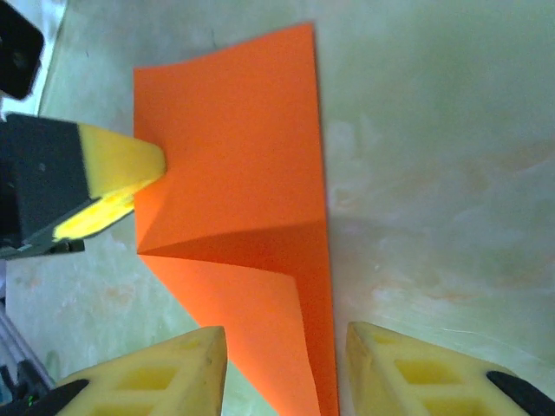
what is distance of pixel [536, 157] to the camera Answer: 99 mm or so.
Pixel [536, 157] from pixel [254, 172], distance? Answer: 108 mm or so.
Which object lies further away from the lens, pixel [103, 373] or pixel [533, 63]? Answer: It would be pixel [533, 63].
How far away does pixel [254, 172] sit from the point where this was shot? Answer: That's 161 mm.
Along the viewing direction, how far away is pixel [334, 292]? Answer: Estimated at 145 mm.
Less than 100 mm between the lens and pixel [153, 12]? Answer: No.
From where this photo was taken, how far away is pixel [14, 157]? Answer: The depth is 147 mm.
